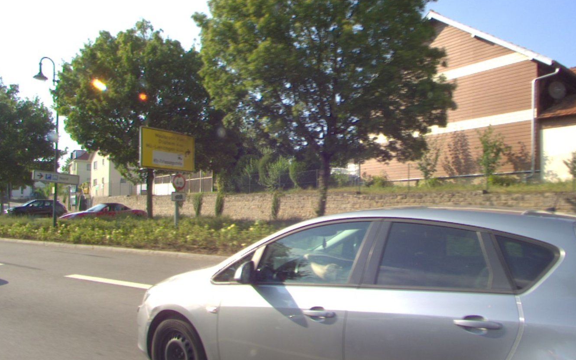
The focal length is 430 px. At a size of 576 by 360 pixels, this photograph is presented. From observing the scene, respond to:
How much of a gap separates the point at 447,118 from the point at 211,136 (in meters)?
11.3

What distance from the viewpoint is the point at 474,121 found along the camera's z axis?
19858mm

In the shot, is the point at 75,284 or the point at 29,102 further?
the point at 29,102

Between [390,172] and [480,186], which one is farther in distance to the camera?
[390,172]

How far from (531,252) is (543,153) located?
18128 millimetres

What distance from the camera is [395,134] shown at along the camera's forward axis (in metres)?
11.7

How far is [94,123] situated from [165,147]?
2.71 metres

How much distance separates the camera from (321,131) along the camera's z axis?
12.7 meters

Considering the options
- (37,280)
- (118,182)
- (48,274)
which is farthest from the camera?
(118,182)

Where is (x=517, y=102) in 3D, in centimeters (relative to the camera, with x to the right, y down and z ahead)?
(1016, -332, 1832)

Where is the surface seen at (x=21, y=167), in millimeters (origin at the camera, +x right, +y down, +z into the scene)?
(-13956, -575, 23448)

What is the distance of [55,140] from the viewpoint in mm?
25055

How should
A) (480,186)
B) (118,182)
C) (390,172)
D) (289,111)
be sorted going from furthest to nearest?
(118,182), (390,172), (480,186), (289,111)

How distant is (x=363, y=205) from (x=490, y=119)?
698cm

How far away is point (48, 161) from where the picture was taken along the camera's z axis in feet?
85.7

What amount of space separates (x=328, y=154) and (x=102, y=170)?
65.9 metres

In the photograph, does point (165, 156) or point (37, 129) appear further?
point (37, 129)

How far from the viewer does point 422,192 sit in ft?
59.7

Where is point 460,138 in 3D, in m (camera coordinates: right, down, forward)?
(8.44, -1.96, 20.38)

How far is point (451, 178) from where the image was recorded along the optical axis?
2065cm

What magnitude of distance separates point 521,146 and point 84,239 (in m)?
17.8

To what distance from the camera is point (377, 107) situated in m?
10.1

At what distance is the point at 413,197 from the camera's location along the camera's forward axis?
1811cm
